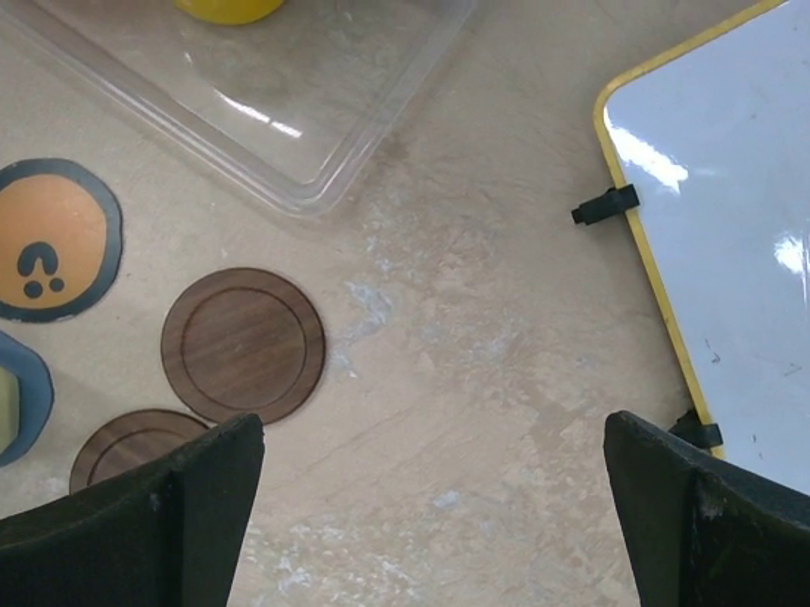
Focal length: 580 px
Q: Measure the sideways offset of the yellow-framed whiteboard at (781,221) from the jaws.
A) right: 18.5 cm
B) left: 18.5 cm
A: A
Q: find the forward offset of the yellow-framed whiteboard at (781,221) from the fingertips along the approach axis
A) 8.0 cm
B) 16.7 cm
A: B
